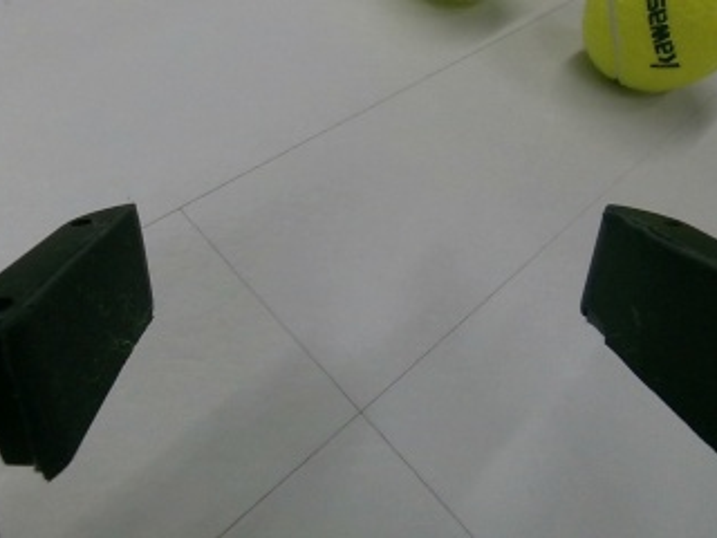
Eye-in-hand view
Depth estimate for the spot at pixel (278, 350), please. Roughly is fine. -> Looks like 6 in.
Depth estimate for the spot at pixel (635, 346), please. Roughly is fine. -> Looks like 3 in.
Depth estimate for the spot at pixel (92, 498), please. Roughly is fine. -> Looks like 5 in.
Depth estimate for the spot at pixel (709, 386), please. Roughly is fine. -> Looks like 3 in.
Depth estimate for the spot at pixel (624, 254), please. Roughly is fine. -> Looks like 3 in.
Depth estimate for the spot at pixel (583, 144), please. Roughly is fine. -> Looks like 8 in.
